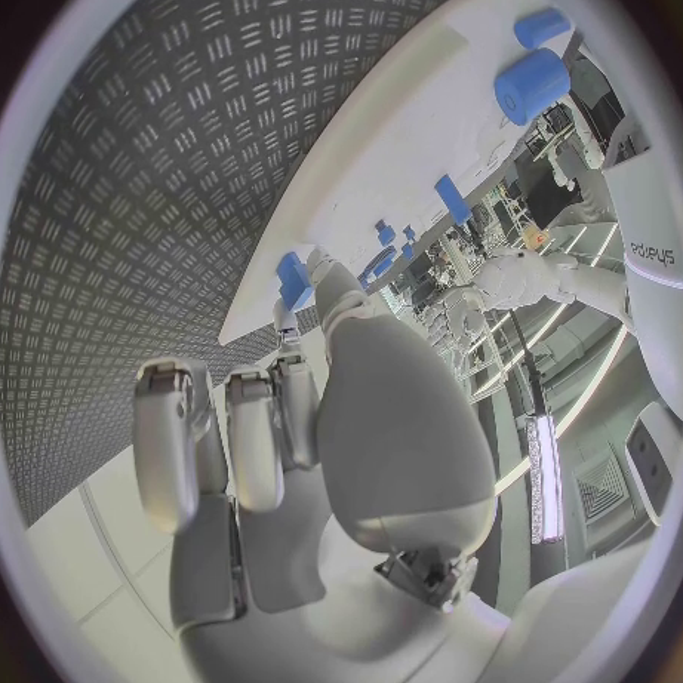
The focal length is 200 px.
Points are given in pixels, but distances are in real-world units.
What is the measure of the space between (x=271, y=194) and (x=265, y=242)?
0.023 metres

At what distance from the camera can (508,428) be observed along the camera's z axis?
2059mm

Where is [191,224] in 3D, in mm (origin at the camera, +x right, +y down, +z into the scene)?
(-60, -38, 62)

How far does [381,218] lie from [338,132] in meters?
0.087

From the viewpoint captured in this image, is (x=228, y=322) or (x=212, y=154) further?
(x=228, y=322)

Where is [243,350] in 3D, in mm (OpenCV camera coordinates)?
(-120, 9, 229)

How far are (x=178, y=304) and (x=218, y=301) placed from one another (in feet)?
0.097

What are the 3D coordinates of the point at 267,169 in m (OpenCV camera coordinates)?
(-0.031, -0.057, 0.068)

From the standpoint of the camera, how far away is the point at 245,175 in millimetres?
63

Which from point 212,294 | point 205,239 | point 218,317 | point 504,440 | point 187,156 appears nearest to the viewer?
point 187,156

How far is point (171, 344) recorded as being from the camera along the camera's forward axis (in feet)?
0.362

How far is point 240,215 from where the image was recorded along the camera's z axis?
7.8cm

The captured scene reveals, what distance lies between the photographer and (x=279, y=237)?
0.334 ft

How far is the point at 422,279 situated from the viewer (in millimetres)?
1861

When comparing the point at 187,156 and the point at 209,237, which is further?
the point at 209,237

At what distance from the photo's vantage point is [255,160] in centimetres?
6.1

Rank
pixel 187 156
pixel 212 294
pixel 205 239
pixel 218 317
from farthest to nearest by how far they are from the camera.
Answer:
pixel 218 317 > pixel 212 294 > pixel 205 239 > pixel 187 156

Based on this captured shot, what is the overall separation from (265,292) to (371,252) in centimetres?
15.5

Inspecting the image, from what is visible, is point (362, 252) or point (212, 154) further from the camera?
point (362, 252)

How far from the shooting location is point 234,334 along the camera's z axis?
0.167 m

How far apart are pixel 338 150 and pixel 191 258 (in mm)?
76

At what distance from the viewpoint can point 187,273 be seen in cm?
8.0

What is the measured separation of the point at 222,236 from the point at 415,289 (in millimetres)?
2014
